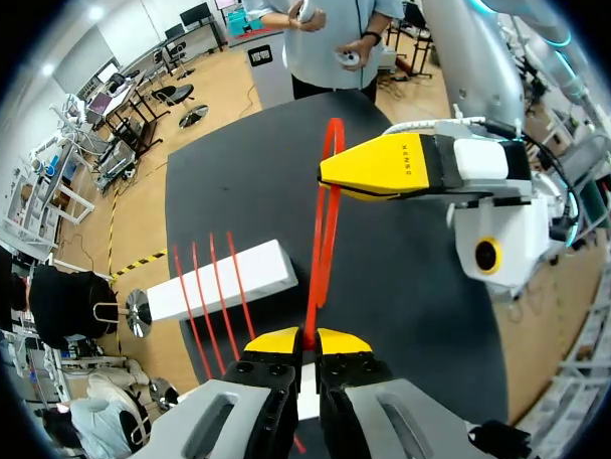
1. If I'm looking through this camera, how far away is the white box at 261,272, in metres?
Estimated at 0.306 m.
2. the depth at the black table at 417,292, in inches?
Roughly 14.6 in.
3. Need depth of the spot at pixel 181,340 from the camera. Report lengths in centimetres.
Looks like 111.5 cm.
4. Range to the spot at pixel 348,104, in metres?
It's roughly 0.573 m from the lens.
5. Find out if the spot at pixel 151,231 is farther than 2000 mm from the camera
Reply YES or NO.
NO.
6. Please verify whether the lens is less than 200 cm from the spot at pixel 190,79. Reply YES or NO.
NO.
